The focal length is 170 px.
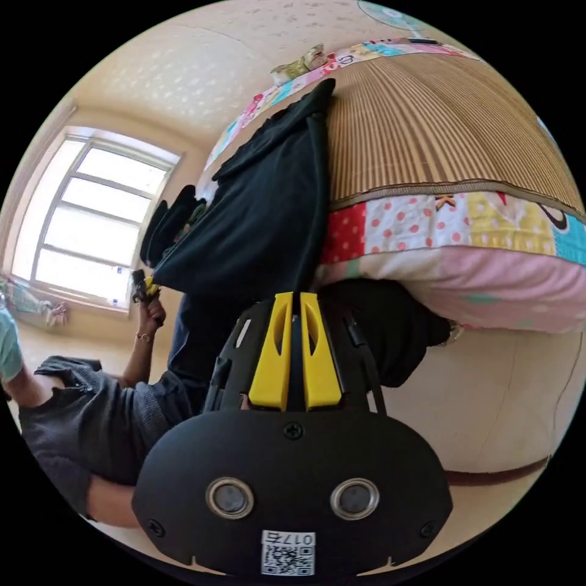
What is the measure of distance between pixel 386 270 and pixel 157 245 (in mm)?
860

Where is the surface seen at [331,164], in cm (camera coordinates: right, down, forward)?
(6.4, -22.0, 22.3)

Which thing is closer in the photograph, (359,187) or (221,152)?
(359,187)

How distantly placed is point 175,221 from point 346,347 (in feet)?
2.86

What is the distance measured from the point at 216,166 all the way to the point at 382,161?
3.857 ft

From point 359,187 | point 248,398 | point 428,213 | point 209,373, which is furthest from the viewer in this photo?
point 209,373

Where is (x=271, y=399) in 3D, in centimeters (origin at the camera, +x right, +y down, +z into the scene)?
(-0.7, 3.8, 5.9)

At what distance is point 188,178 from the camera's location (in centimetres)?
159.3

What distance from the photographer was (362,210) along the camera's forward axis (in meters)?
0.18

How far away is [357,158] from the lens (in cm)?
18.9

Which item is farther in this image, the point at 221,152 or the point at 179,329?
the point at 221,152

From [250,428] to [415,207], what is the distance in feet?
0.71

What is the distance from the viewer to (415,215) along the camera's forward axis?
13.7cm

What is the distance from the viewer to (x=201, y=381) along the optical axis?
1.550 ft

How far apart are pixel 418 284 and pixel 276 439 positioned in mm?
214

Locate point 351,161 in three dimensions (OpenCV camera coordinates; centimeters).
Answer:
(8.9, -20.3, 19.4)

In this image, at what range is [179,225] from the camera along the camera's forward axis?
651 millimetres

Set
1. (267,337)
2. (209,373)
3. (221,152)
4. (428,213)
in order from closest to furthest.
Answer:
(267,337), (428,213), (209,373), (221,152)

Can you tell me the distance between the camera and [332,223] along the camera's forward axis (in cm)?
20.9

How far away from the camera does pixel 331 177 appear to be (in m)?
0.22

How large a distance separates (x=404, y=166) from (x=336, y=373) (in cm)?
23.3

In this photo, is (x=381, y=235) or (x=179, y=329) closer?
(x=381, y=235)

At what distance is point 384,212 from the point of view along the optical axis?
0.526ft
